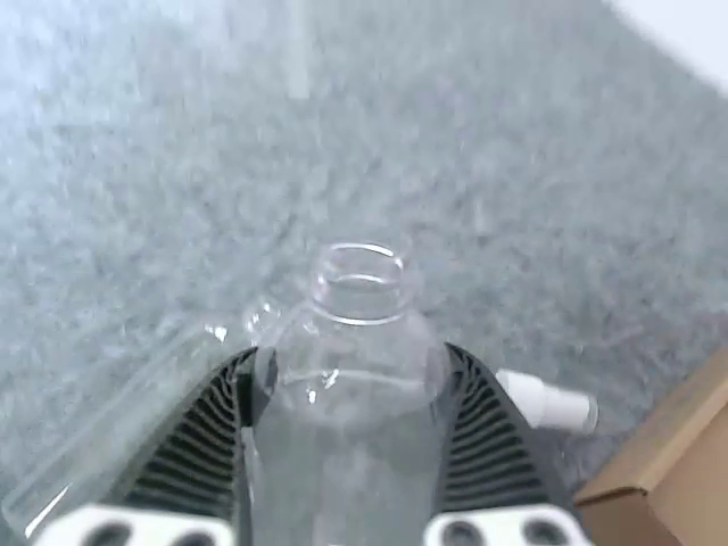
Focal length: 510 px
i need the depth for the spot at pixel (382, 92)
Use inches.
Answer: The camera is 13.1 inches from the spot at pixel (382, 92).
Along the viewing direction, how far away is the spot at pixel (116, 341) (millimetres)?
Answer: 238 millimetres, roughly.
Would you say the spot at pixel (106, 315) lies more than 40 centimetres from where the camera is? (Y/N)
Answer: N
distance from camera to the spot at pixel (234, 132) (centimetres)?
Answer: Approximately 30.5 centimetres.
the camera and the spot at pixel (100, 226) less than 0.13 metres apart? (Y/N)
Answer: N
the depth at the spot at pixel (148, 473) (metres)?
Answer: Roughly 0.088 metres.
